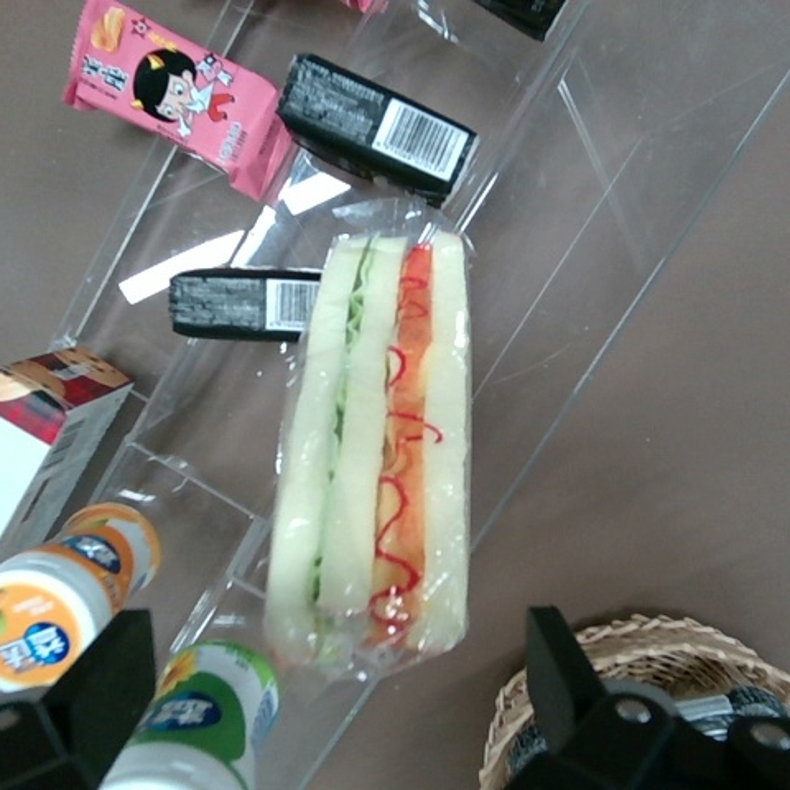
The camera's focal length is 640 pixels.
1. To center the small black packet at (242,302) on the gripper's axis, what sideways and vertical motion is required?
Left by 47 mm and up by 77 mm.
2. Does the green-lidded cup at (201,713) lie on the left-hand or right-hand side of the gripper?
Left.
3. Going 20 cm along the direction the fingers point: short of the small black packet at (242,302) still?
No.
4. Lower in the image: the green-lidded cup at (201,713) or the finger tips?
The green-lidded cup at (201,713).
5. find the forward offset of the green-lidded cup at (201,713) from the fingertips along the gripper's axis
58 mm.
